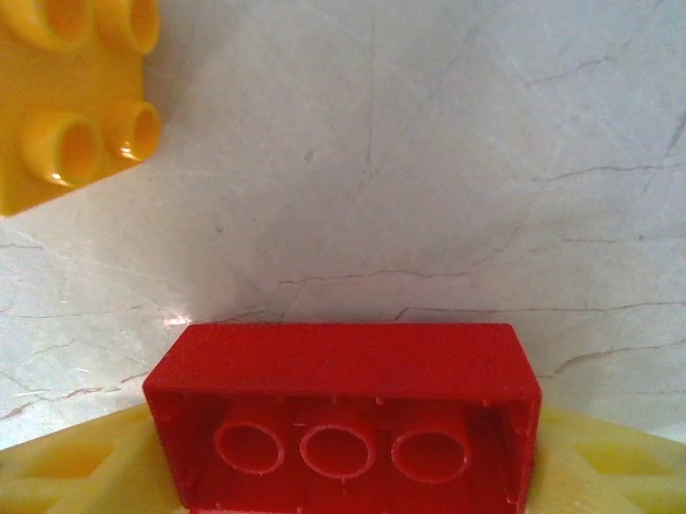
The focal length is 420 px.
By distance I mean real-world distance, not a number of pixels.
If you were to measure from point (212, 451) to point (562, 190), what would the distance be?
83 mm

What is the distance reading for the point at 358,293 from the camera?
84mm

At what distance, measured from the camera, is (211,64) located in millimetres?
69

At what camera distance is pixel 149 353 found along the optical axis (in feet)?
0.320

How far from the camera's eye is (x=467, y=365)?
6.9 centimetres

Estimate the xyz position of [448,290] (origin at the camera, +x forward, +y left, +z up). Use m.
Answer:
(0.082, -0.021, -0.006)

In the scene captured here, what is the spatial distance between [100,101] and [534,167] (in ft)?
0.224

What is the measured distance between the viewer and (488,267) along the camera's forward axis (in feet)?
0.258

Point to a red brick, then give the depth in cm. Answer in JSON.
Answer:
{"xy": [343, 412], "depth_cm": 7.0}

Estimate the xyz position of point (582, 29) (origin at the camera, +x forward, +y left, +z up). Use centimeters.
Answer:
(6.1, -3.6, 3.4)

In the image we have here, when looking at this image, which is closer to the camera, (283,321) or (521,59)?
(521,59)

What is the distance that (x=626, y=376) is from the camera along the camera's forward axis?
85 millimetres

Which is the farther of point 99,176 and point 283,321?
point 283,321

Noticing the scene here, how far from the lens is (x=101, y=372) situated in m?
0.102

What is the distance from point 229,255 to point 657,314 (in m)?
0.083

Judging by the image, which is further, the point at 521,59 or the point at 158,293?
the point at 158,293

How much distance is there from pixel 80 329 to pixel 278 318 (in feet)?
0.157

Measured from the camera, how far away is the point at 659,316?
0.079 meters
